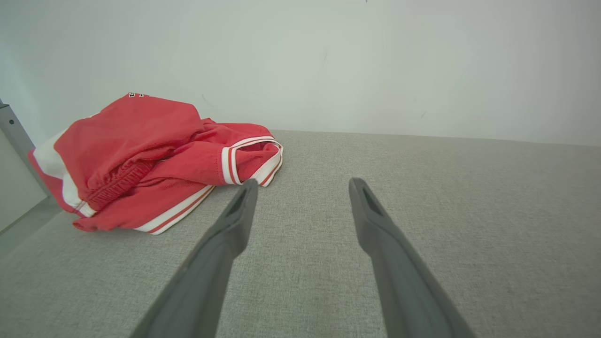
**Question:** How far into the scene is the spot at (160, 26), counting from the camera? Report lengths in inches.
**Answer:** roughly 21.1 in

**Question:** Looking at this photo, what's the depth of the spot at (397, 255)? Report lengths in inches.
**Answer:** roughly 2.8 in

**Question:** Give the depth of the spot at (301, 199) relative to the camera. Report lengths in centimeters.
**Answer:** roughly 27.1 cm

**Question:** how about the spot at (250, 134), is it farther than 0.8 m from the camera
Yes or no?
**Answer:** no

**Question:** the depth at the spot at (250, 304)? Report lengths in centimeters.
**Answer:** roughly 18.1 cm

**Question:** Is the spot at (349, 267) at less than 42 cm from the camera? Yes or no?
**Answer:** yes

